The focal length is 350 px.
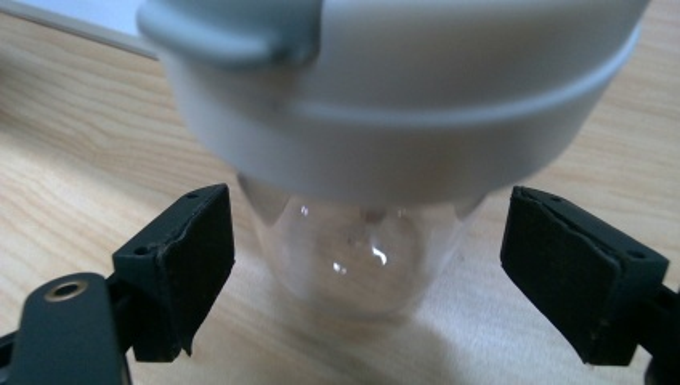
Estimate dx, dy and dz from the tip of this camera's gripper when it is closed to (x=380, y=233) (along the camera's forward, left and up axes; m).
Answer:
(0.031, -0.008, -0.010)

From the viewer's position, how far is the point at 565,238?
7.4 cm

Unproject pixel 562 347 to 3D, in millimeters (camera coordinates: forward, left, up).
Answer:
(122, -78, -55)

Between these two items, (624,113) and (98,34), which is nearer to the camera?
(624,113)

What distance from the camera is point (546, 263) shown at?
0.079 metres

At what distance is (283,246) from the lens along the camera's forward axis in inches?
5.31

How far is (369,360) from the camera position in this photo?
11.9cm

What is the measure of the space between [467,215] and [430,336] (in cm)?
5.5

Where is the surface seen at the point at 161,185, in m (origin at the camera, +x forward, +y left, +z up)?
(0.163, 0.084, 0.003)

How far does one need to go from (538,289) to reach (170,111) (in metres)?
0.193

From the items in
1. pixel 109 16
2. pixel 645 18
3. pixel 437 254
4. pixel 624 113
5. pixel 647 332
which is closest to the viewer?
pixel 647 332

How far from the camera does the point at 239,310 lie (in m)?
0.129

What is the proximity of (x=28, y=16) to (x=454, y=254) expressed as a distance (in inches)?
12.80

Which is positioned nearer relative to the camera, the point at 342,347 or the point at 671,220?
the point at 342,347

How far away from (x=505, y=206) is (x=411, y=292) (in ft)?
0.202

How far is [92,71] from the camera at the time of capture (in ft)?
0.711

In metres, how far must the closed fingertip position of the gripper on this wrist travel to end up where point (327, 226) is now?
0.035

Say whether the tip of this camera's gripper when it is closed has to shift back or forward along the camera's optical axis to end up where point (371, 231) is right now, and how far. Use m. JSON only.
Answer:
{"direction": "forward", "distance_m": 0.031}

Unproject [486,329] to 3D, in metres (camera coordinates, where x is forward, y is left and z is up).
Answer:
(0.125, -0.053, -0.050)

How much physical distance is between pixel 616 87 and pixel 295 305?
0.228 metres

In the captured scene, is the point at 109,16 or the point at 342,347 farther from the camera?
the point at 109,16

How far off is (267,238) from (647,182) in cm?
18.0

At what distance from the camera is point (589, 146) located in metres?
0.180

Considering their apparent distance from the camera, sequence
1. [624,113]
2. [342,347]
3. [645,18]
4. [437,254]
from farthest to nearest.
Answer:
[645,18] → [624,113] → [437,254] → [342,347]

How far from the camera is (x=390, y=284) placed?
0.135 metres

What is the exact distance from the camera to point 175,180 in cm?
16.5

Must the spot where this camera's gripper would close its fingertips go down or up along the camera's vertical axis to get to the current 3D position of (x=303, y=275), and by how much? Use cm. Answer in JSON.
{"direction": "down", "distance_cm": 2.6}
